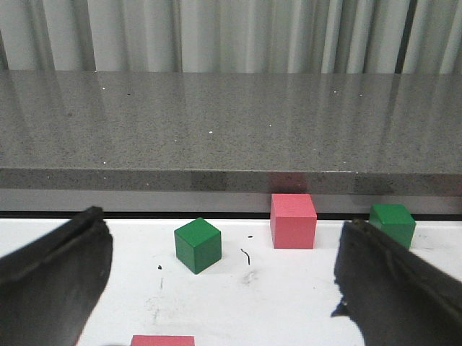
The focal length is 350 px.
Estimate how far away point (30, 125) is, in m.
0.715
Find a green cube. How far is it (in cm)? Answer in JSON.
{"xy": [198, 239], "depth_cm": 47.7}
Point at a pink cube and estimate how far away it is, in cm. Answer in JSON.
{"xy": [294, 216], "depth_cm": 50.5}
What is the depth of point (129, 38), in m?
1.114
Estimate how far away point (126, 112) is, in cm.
78.6
